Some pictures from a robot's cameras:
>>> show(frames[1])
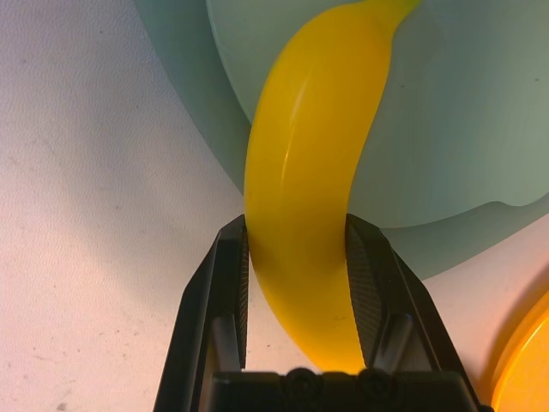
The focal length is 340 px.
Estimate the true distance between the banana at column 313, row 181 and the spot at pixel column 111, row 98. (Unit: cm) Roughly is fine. 8
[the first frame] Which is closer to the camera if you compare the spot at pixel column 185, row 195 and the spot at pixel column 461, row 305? spot at pixel column 185, row 195
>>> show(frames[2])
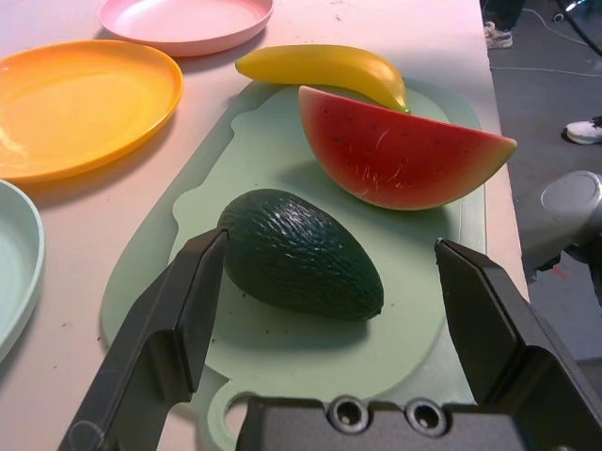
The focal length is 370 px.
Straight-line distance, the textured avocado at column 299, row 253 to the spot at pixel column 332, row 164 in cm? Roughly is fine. 9
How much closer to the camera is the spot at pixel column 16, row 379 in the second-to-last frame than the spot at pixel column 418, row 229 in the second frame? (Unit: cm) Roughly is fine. 8
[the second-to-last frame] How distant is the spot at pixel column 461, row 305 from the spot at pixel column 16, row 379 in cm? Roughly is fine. 22
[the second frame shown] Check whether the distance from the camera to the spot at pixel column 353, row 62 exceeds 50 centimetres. Nope.
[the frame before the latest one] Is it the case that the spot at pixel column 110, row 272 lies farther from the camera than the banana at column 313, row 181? Yep.
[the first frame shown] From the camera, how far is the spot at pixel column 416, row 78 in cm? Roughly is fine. 13
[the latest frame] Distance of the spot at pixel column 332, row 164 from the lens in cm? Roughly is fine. 23
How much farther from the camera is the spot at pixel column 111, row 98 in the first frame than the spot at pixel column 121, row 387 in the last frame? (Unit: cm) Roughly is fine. 5
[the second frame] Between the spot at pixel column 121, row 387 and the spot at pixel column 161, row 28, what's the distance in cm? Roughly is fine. 46
